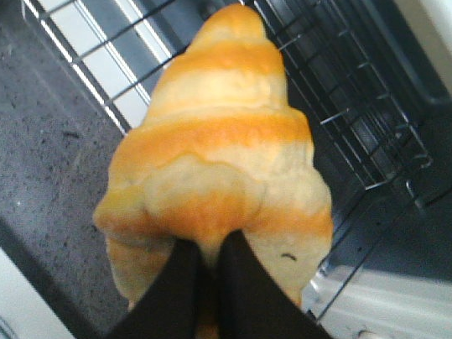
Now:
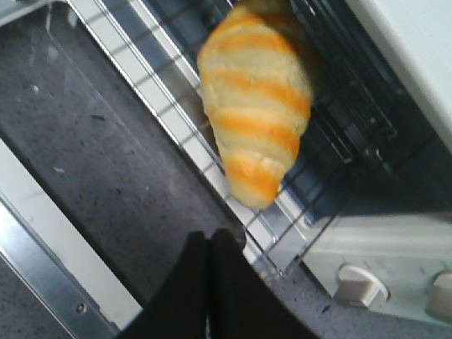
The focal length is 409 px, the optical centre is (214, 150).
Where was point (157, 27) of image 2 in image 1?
[140, 19]
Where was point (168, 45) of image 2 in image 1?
[155, 44]
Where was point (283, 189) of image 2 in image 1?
hidden
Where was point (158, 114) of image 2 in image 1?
hidden
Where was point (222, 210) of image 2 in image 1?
hidden
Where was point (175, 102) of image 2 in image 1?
hidden
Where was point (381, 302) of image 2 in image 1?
out of view
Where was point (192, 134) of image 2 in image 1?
hidden
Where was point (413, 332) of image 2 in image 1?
out of view
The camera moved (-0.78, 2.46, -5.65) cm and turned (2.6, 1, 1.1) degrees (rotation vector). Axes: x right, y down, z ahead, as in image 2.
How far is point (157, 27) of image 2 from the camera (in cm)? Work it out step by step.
Match in image 1: (140, 19)
Lens distortion: small
With the camera's turn undone = (140, 19) rotated by (-2.6, -1, -1.1) degrees = (131, 40)
Parallax in x = 131 - 157 = -26 px
Pixels from centre = 131 - 214 = -83 px
Depth = (focal length * move right - pixels from centre * move ahead) / parallax = (409 * (-0.78) - (-83) * (-5.65)) / (-26) = (-319.02 - 468.95) / (-26) = -787.97 / (-26) = 30.3 cm
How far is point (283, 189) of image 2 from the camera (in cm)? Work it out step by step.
Match in image 1: hidden, so can't triangulate
Depth: about 31.6 cm
